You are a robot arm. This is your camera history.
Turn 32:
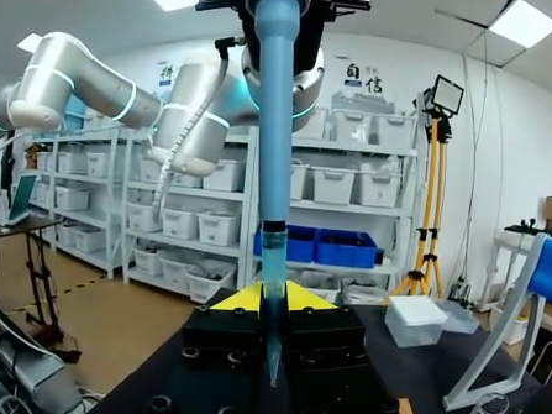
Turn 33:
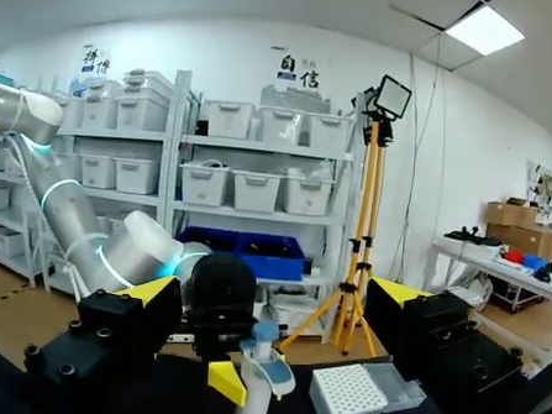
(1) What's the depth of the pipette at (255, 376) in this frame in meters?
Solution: roughly 0.16 meters
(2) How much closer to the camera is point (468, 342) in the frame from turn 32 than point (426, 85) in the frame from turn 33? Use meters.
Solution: 1.77 meters
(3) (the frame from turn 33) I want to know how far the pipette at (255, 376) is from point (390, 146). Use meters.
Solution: roughly 2.39 meters
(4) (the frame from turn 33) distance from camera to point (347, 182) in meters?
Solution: roughly 2.01 meters
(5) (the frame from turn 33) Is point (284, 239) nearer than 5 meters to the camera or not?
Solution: yep
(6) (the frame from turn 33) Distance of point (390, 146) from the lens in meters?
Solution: roughly 2.18 meters
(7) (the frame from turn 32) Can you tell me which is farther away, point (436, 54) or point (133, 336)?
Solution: point (436, 54)
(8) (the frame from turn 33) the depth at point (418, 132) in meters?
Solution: roughly 2.21 meters
